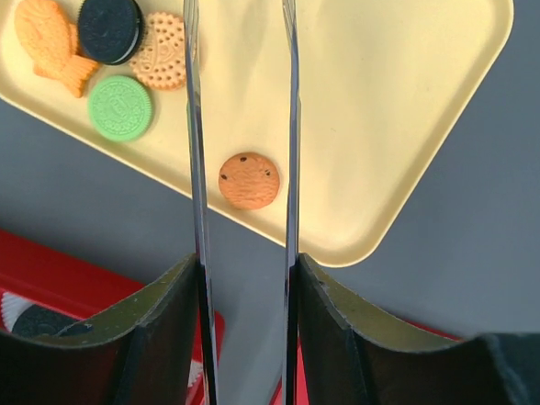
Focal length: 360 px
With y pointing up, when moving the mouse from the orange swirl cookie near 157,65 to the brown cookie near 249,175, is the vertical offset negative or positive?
negative
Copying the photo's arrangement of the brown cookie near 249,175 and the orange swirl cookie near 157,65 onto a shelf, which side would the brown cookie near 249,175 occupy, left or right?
right
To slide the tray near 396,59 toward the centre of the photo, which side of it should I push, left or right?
right
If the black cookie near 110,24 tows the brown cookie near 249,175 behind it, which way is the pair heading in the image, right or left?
left
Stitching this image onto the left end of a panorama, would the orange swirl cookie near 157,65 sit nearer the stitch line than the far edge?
no
